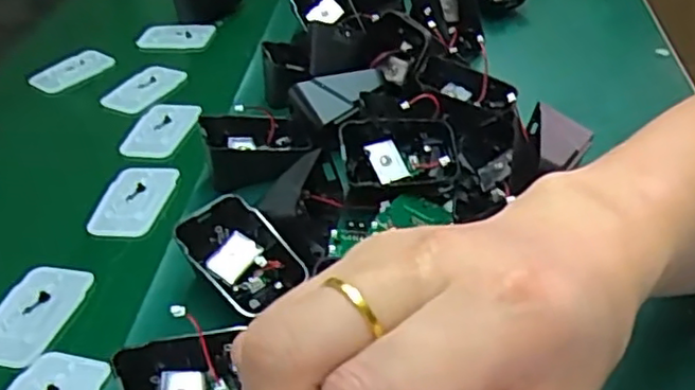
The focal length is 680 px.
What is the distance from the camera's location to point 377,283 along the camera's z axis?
14.8 cm

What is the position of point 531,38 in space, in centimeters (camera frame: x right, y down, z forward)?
(16.2, -13.8, 60.2)

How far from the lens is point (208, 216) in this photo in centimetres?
36.6

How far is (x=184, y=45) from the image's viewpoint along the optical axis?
2.085ft

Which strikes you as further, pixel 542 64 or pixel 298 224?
pixel 542 64

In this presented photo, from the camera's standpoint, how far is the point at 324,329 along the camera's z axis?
14.1 cm

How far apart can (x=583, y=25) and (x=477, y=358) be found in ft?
1.78

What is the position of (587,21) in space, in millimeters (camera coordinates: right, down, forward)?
(216, -156, 616)

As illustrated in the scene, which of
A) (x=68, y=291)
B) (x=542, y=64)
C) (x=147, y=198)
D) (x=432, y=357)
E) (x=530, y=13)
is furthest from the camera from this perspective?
(x=530, y=13)

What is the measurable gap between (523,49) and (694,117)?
0.992 ft

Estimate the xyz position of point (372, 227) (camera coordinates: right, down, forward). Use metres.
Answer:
(0.014, 0.018, 0.385)

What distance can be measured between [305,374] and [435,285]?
0.110 feet

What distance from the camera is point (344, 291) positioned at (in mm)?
145

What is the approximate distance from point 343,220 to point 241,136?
100mm

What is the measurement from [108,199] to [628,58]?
1.394 ft

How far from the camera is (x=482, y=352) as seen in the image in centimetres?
13.8

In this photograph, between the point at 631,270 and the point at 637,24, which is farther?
the point at 637,24

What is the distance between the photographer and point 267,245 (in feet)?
1.21

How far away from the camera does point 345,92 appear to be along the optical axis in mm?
461

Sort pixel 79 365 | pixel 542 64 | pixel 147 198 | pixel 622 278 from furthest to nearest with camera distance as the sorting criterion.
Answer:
pixel 542 64 → pixel 147 198 → pixel 79 365 → pixel 622 278

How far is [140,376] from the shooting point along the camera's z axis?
0.30 m

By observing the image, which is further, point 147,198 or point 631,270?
point 147,198
